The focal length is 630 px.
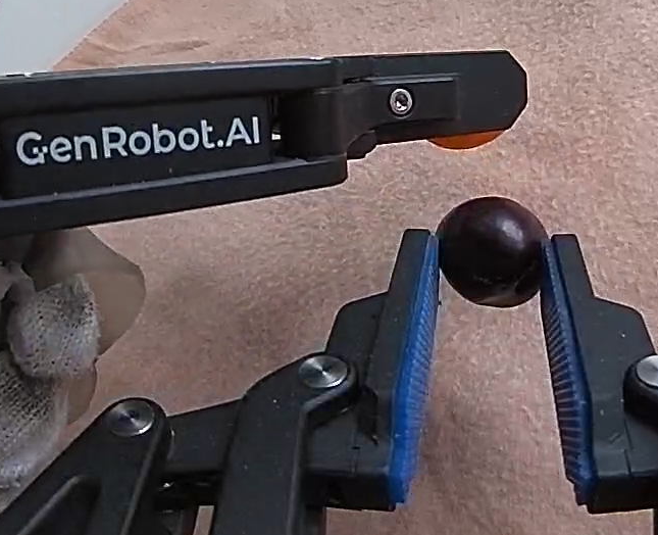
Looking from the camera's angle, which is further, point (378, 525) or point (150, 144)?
point (378, 525)

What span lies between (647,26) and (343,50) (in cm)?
12.2

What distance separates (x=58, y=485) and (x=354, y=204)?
0.15m

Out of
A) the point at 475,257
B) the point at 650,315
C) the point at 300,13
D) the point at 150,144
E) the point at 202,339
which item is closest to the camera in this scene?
the point at 150,144

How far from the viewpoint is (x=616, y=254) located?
0.524ft

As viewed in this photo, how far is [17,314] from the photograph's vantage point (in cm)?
11.2

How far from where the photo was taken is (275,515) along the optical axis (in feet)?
0.22

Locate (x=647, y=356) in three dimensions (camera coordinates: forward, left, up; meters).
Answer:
(0.083, -0.045, -0.015)

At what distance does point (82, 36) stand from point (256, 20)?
123mm

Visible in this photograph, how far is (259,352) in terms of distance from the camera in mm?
195

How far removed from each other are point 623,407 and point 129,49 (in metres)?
0.32

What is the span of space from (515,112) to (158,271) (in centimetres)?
14.7

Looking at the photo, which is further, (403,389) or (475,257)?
(475,257)

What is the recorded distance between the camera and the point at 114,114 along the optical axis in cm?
7.1

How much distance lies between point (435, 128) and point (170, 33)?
23.6 centimetres

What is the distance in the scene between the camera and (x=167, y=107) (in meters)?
0.07

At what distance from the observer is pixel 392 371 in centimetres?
8.8

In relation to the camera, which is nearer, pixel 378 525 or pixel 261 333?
pixel 378 525

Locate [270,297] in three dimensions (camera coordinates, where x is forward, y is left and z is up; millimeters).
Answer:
(203, 19, -10)

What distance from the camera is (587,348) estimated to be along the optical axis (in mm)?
85

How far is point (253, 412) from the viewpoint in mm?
82

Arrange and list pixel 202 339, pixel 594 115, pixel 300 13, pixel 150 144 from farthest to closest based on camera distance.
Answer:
pixel 300 13
pixel 202 339
pixel 594 115
pixel 150 144

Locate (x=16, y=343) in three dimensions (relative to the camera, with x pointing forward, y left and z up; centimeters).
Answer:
(11.2, 6.1, -1.8)
